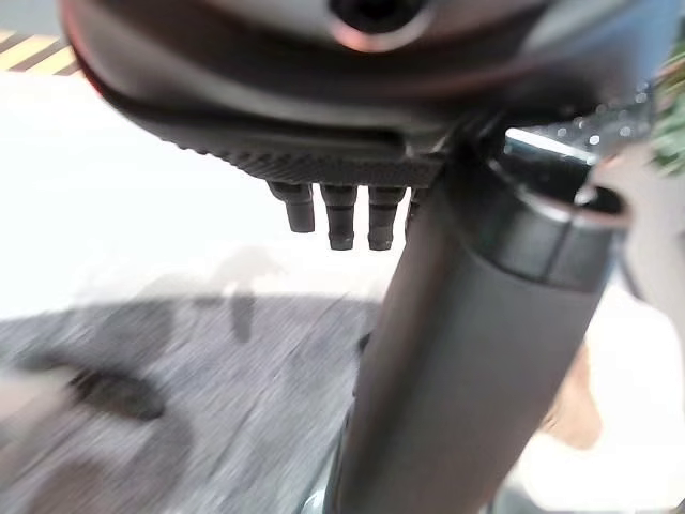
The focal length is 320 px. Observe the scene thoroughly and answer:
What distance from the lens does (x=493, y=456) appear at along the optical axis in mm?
66

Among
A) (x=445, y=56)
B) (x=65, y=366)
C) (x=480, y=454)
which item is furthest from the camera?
(x=65, y=366)

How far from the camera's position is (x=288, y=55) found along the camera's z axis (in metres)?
0.04

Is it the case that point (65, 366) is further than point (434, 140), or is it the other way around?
point (65, 366)

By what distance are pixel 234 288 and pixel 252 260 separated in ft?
0.20

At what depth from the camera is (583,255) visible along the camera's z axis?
5.2cm

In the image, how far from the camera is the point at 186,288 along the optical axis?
0.57 metres

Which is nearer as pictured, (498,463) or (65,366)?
(498,463)

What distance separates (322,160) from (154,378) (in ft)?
1.95

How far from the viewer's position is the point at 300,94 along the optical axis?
0.05 metres

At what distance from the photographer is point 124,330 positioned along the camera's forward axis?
0.52 meters

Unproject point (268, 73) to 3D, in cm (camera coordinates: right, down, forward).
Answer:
(-1.3, -2.9, 4.8)

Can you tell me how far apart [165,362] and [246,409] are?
6.31 inches

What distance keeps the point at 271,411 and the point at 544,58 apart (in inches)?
25.59

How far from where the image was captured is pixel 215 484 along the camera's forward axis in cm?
54.1

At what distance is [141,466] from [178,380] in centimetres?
13.1

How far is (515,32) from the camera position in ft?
0.13

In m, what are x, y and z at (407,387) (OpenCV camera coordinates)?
(0.010, 0.023, 0.065)

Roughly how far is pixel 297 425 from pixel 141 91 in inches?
25.55

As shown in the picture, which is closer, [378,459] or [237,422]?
[378,459]

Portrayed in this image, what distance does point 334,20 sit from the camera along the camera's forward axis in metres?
0.04

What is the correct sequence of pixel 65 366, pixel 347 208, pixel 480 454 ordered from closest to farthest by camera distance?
pixel 480 454, pixel 347 208, pixel 65 366

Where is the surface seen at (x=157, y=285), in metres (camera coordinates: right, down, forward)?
(-0.334, 0.025, 0.548)
